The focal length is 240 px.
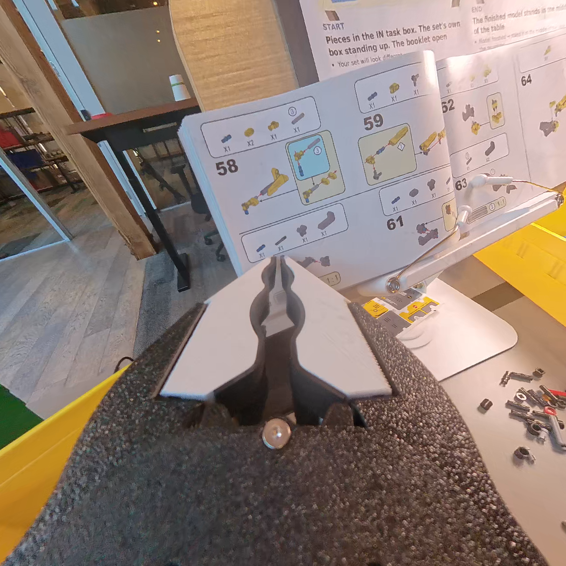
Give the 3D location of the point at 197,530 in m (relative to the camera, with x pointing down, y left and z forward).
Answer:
(0.041, 0.014, 0.040)

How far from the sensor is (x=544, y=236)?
281 mm

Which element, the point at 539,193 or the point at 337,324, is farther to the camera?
the point at 539,193

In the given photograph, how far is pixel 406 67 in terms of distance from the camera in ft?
0.477

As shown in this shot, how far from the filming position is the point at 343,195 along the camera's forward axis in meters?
0.155

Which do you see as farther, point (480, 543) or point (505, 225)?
point (505, 225)

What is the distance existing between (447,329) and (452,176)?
0.211 meters

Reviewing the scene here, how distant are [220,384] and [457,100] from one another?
0.819ft

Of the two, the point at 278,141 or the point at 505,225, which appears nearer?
the point at 278,141

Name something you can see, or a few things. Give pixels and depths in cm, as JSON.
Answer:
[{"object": "open instruction booklet", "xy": [306, 171], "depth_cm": 14.8}]

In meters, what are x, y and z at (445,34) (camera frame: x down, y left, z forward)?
(-0.182, -0.119, 0.174)

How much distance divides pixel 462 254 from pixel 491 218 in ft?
0.194

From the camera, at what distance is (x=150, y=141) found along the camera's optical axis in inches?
47.39

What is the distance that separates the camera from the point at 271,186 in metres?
0.147

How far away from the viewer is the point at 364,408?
61 millimetres

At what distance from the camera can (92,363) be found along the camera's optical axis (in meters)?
1.308

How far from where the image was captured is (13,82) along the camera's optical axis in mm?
3601

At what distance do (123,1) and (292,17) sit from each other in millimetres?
3671
